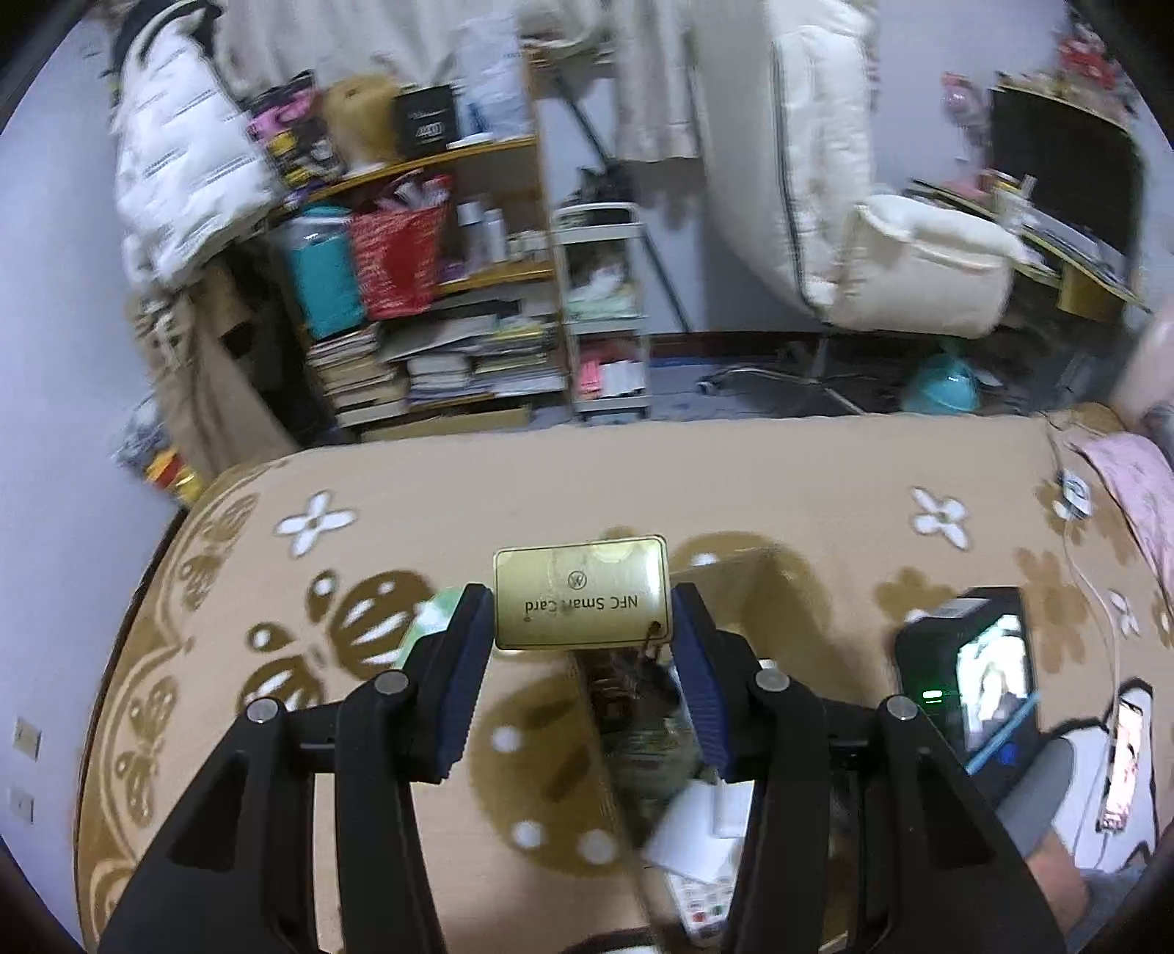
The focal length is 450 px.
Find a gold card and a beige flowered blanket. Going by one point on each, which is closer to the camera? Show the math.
Gold card: pixel (601, 594), depth ≈ 11.8 cm
Beige flowered blanket: pixel (303, 577), depth ≈ 40.6 cm
Depths: 11.8 < 40.6
Closer to the camera: gold card
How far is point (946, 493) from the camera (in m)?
0.412
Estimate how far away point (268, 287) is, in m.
0.980
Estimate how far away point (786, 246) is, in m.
0.634
